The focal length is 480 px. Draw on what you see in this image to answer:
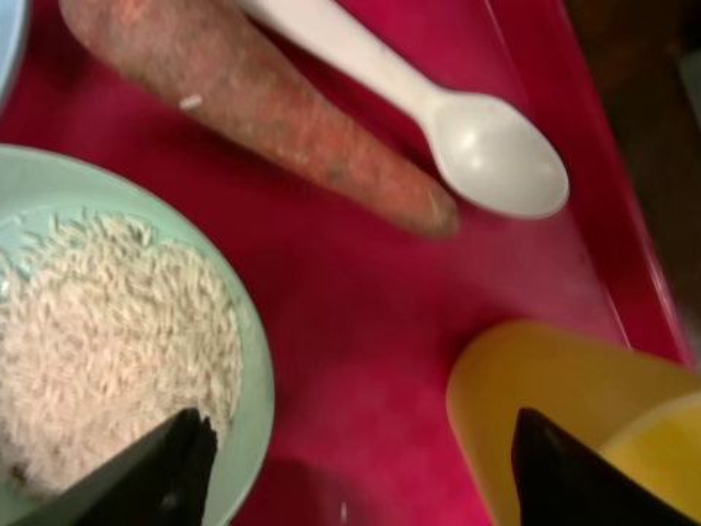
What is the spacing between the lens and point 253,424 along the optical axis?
0.426ft

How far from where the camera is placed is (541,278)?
0.591ft

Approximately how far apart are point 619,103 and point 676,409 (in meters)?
0.122

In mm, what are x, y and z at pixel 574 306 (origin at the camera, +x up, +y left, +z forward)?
(-17, -89, 185)

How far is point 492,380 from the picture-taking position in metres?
0.148

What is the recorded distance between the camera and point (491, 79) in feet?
0.529

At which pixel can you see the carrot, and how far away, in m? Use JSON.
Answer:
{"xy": [260, 105], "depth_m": 0.128}

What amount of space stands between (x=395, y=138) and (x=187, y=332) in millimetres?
90

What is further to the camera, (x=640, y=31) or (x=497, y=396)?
(x=640, y=31)

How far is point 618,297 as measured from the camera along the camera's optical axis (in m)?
0.185

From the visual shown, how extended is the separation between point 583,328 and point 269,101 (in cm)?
14.8

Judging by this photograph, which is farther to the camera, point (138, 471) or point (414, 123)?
point (414, 123)

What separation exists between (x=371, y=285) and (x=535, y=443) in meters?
0.095

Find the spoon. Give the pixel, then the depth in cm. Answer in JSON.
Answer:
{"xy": [482, 140], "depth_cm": 15.4}

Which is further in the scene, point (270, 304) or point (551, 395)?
point (270, 304)

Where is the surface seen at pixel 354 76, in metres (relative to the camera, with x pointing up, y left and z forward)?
(0.057, -0.001, 0.146)

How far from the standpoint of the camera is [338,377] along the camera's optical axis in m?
0.175

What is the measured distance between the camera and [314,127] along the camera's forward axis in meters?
0.134

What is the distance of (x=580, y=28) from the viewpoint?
0.165 metres
